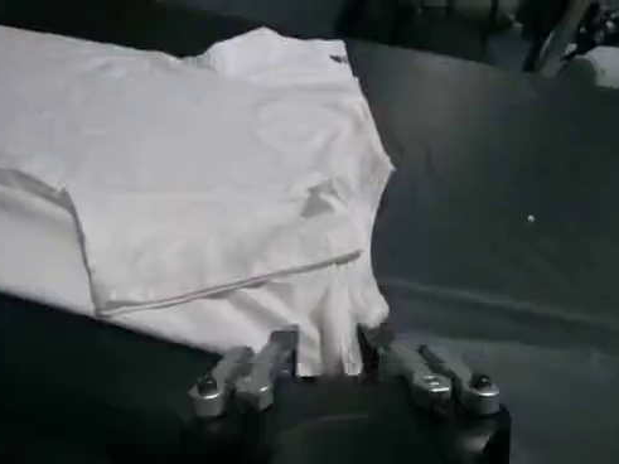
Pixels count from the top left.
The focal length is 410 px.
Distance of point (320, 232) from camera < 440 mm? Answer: yes
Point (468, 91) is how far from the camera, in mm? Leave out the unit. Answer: 537
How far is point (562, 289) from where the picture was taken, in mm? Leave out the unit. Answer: 309
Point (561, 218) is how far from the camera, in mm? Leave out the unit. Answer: 370
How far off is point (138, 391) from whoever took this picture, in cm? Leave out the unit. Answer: 22.4
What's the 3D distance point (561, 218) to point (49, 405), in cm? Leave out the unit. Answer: 41.1
